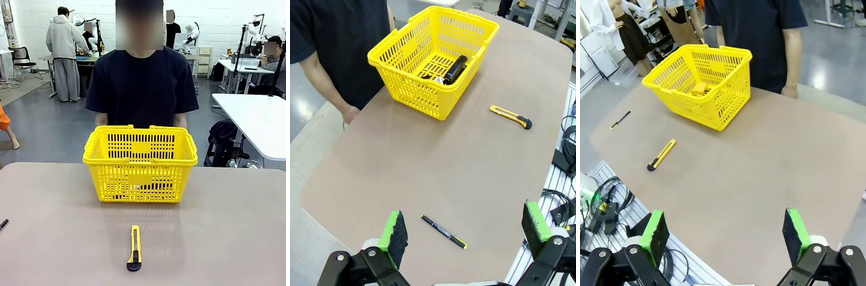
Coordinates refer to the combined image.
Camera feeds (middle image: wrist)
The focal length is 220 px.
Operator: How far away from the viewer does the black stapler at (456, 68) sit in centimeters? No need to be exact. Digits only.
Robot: 68
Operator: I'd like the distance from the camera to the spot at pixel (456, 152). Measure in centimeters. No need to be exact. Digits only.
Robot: 59
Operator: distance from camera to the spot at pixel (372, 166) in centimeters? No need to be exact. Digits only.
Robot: 58
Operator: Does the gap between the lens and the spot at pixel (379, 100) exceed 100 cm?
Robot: No.
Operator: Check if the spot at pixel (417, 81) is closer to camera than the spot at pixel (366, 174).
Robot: Yes.
